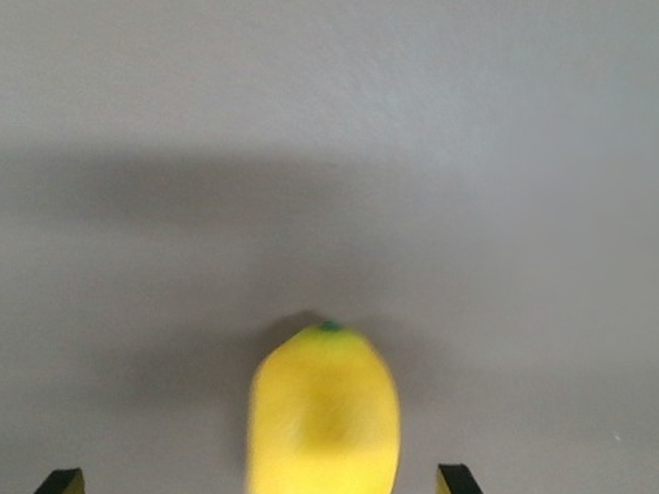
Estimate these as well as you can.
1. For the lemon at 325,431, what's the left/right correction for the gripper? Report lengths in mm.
Right by 20 millimeters
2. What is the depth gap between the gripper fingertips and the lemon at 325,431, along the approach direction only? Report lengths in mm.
40 millimeters
